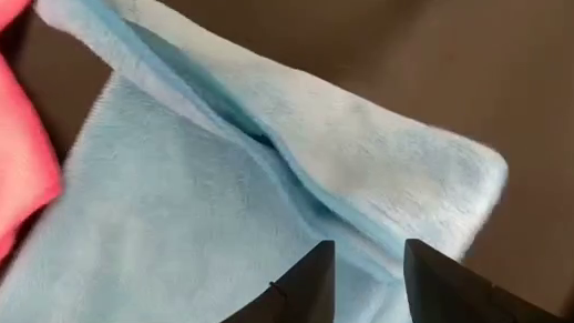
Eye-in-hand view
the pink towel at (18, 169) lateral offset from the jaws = Left: 15.1 centimeters.
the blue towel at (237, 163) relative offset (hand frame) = Left: 6.2 centimeters, then up: 0.2 centimeters, then forward: 9.1 centimeters.
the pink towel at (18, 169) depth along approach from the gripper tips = 5.6 centimeters.
